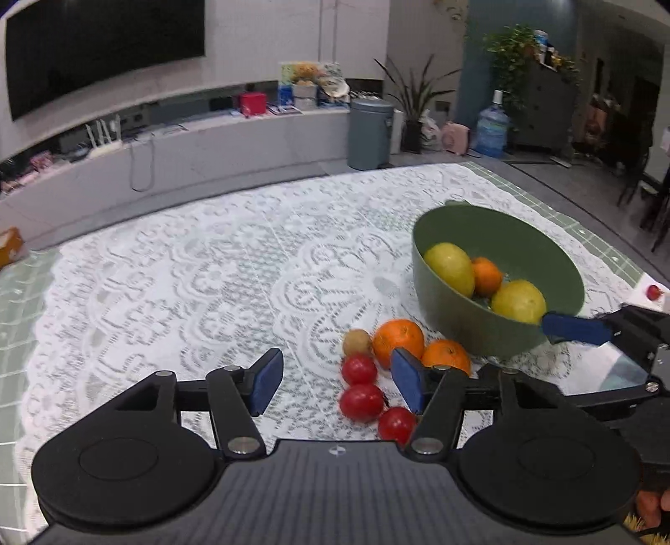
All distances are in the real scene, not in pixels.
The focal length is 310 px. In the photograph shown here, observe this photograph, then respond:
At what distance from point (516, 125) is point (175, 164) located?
8.769ft

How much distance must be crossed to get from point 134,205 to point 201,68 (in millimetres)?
837

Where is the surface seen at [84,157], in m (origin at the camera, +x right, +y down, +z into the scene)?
(-1.326, -0.645, 1.146)

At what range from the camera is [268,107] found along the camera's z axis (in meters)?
1.610

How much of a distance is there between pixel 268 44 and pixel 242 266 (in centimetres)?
170.0

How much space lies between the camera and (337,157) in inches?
70.36

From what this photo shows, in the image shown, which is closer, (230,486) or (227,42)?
(230,486)

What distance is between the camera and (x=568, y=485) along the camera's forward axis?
39mm

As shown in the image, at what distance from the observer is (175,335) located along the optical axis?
28.5 centimetres

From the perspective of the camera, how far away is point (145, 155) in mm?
1270

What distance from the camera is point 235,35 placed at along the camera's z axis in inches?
49.89

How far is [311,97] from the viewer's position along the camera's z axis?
162.2cm

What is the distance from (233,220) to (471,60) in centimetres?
258.1

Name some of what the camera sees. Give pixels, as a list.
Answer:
- lace tablecloth (188, 273)

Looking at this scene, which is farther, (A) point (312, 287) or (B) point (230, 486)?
(A) point (312, 287)

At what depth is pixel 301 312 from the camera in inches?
12.57

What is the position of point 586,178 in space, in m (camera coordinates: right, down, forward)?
(2.604, -1.055, 2.353)

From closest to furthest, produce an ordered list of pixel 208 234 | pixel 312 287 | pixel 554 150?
1. pixel 312 287
2. pixel 208 234
3. pixel 554 150
